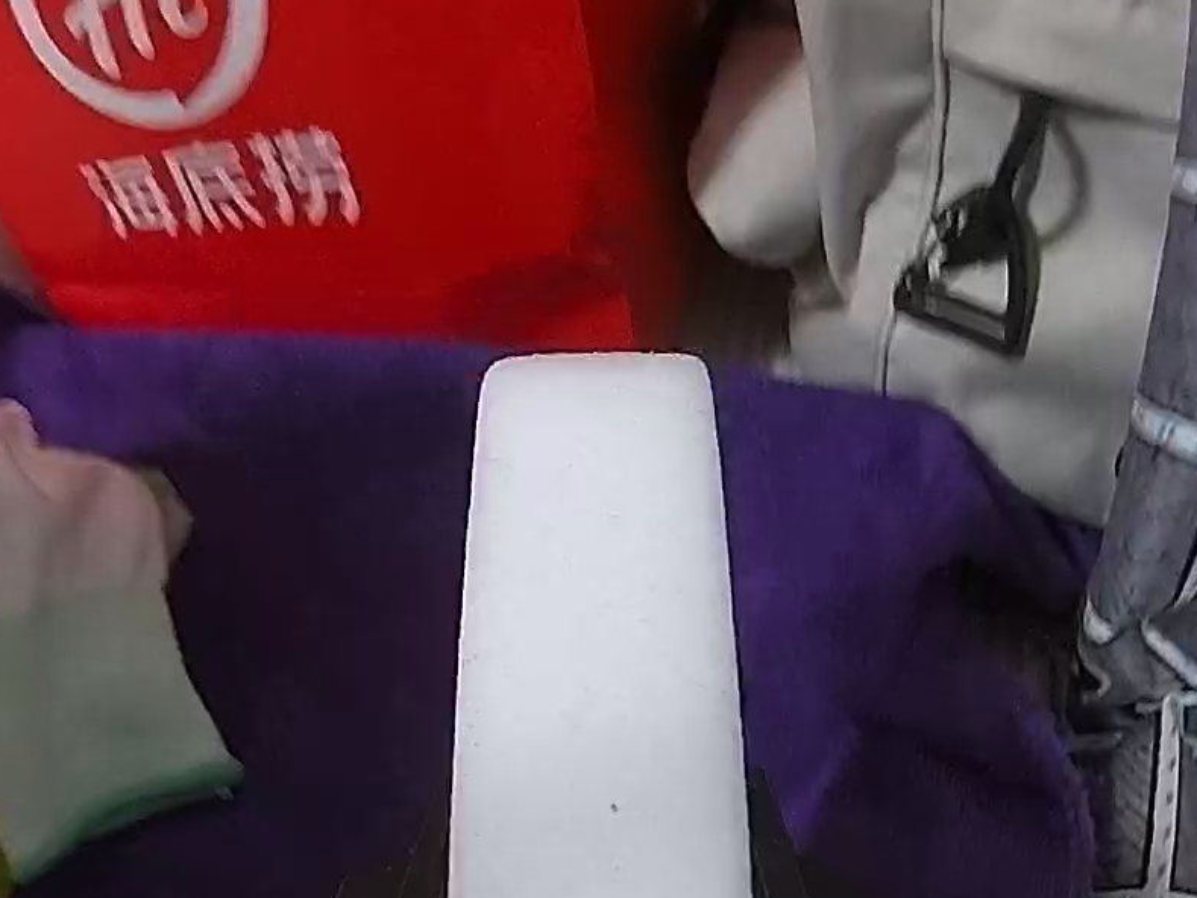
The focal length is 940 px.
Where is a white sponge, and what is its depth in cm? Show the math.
Location: (598, 765)
Opposite edges: (457, 695), (738, 695)
Apparent size = 738 - 457 = 281 px
Actual size: about 2.9 cm
Depth = focal length * actual size / apparent size = 940 * 2.9 / 281 = 9.7 cm
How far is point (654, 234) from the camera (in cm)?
24.6
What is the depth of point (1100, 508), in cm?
21.9
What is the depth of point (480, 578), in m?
0.103
